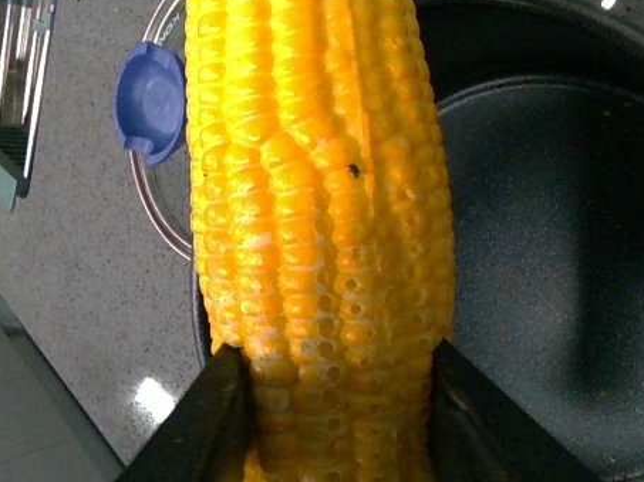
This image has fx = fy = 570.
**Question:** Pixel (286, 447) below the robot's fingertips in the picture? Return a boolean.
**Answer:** true

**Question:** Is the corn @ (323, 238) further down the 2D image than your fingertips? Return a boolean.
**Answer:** false

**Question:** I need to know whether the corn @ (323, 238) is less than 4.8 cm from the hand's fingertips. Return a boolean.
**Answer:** true

